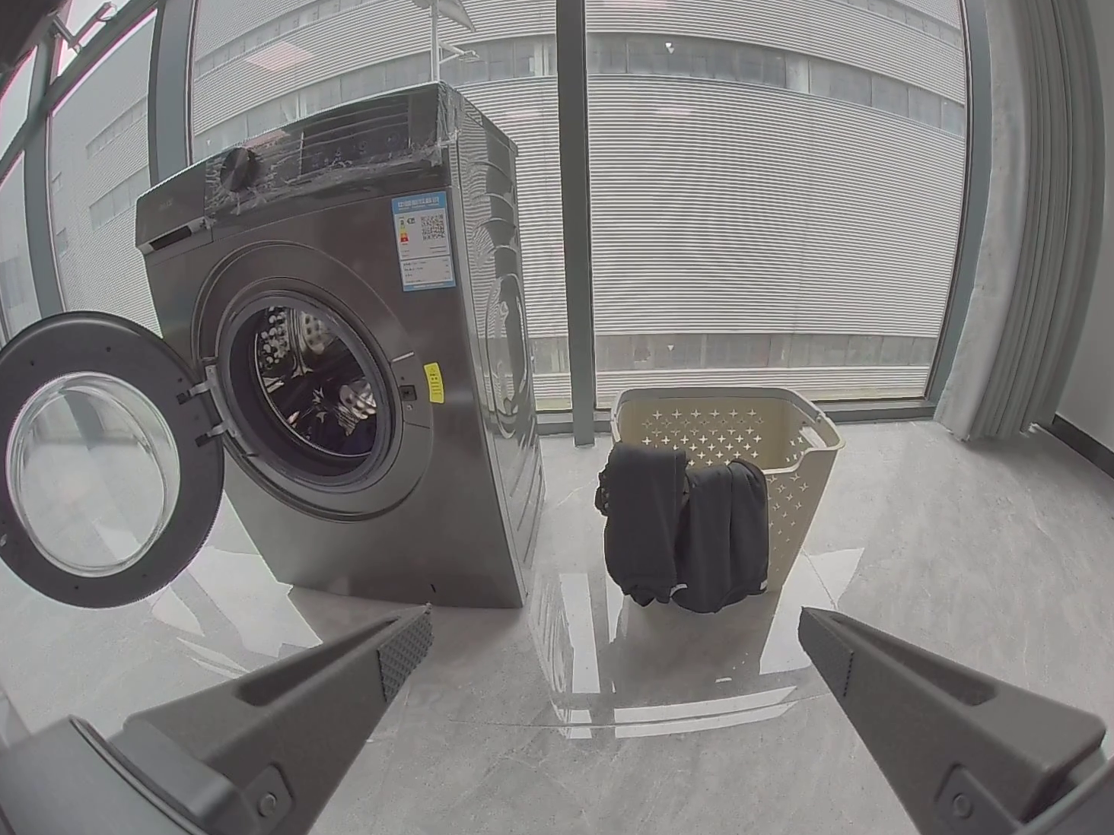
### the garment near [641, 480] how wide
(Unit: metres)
The garment near [641, 480]: about 0.105 m.

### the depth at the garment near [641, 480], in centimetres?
54.9 cm.

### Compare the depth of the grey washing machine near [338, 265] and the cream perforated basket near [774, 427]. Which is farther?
The more distant is the cream perforated basket.

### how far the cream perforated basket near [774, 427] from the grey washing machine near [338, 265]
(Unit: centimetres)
It's about 81.6 cm.

